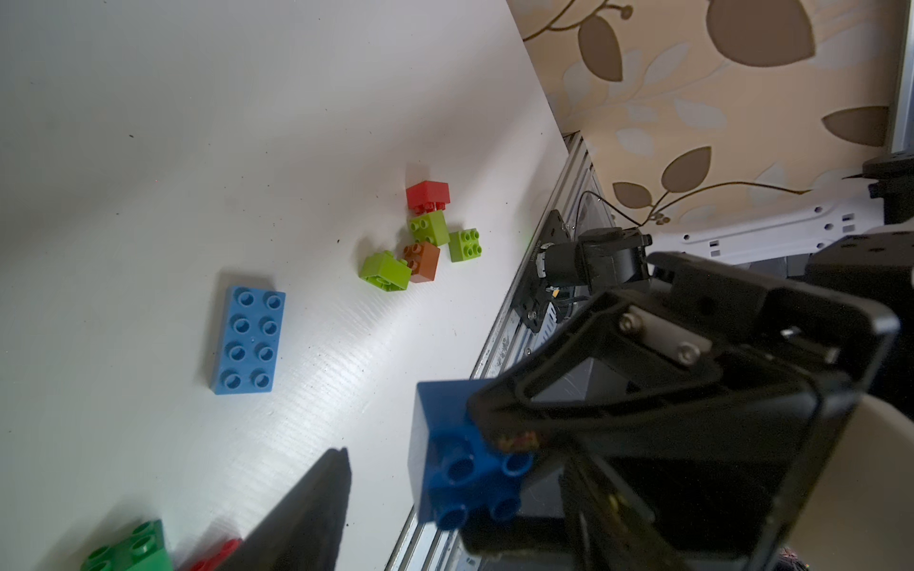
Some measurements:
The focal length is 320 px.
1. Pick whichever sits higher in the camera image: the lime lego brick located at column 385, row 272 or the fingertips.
the lime lego brick located at column 385, row 272
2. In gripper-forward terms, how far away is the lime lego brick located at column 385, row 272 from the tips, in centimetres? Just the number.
18.1
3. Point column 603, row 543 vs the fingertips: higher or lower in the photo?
lower
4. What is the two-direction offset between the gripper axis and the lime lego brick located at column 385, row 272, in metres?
left 0.058 / down 0.024
